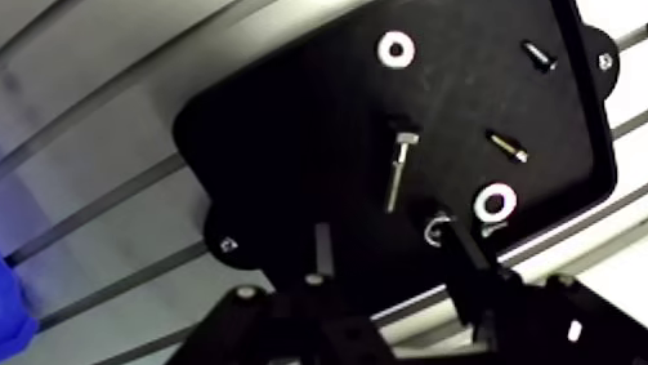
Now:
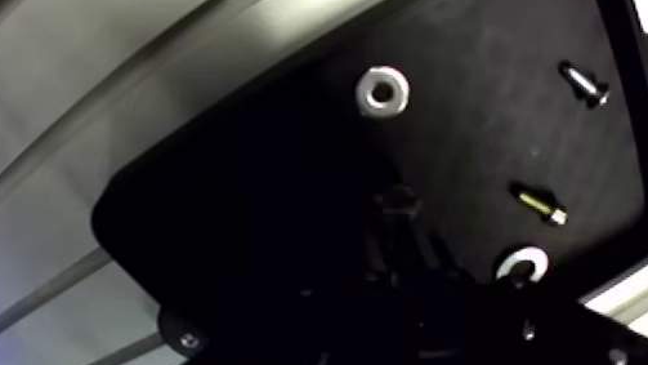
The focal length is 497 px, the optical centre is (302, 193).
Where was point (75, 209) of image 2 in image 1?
[151, 126]
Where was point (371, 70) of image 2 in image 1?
[388, 33]
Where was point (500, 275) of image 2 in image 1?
[476, 207]
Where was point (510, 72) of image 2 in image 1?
[485, 44]
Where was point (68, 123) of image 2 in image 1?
[159, 56]
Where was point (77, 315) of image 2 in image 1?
[130, 225]
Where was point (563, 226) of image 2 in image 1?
[526, 165]
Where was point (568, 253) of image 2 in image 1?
[533, 196]
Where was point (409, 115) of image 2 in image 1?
[414, 67]
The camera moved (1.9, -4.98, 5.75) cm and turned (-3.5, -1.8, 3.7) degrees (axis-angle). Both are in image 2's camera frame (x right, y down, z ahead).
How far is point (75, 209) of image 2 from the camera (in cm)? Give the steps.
In image 1: (151, 126)
Lens distortion: too large to triangulate
Estimated depth ≈ 18.0 cm
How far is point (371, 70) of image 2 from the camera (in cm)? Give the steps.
In image 1: (388, 33)
Lens distortion: too large to triangulate
Estimated depth ≈ 15.3 cm
